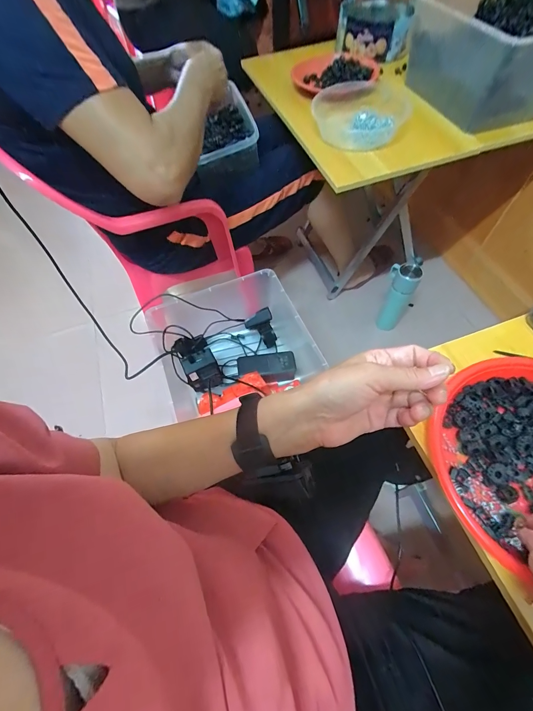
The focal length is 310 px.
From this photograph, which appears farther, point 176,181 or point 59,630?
point 176,181

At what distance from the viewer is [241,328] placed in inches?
31.59

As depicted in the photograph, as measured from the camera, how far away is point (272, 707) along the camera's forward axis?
0.209m

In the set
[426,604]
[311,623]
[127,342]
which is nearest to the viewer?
[311,623]

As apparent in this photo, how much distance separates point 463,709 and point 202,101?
0.957 meters

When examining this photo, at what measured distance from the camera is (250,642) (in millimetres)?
231

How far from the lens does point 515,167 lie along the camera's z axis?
0.812m

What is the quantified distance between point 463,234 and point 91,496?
1232 millimetres

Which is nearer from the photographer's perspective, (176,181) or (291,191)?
(176,181)

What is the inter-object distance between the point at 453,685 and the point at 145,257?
840mm

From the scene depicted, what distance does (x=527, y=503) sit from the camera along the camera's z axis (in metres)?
0.323

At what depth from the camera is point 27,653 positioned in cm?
15.5

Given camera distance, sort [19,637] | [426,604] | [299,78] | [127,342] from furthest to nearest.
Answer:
1. [127,342]
2. [299,78]
3. [426,604]
4. [19,637]

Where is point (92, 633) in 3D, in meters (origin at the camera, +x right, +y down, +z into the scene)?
(-0.094, 0.150, 0.168)

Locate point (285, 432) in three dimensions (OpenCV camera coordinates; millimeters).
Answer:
(15, 63, 254)

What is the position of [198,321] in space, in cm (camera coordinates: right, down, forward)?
(-16.0, -8.1, 73.1)

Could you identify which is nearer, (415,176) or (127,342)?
(415,176)

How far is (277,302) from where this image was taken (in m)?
0.771

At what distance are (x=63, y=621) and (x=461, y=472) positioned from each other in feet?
1.192

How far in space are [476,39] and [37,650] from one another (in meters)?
0.966

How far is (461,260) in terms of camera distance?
42.13 inches

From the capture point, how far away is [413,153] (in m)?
0.633

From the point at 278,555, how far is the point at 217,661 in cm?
12.8
